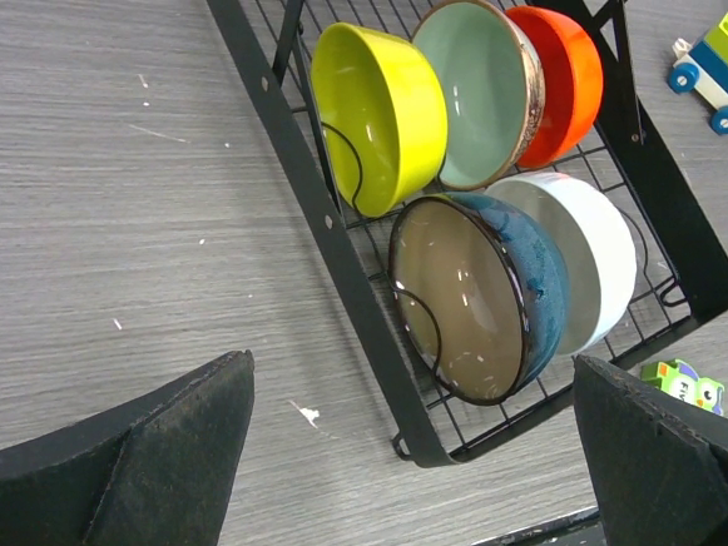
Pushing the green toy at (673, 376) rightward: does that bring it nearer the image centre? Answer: No.
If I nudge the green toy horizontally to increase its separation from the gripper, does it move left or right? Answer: Right.
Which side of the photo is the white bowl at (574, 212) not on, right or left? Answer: Left.
